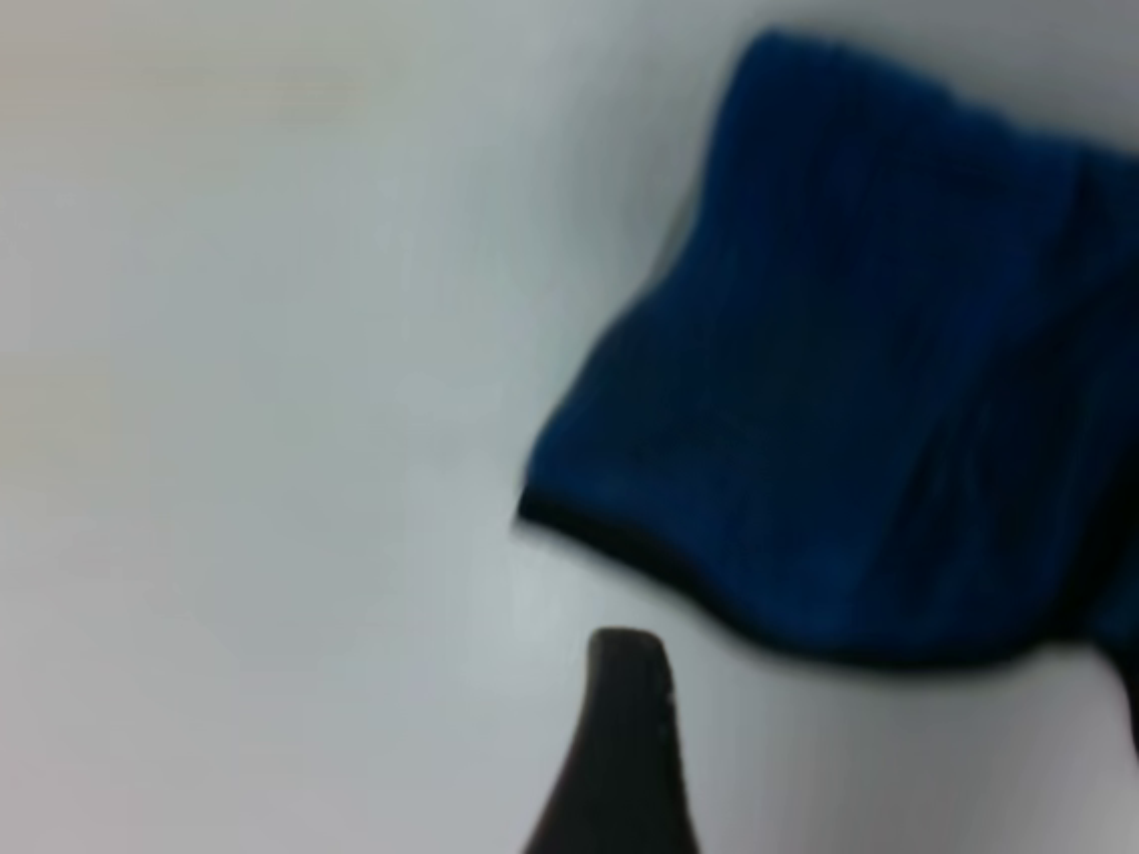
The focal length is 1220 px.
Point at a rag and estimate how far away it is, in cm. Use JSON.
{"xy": [858, 412], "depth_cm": 21.8}
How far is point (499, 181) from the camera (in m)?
0.211
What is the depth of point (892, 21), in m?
0.196
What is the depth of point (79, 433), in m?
0.240
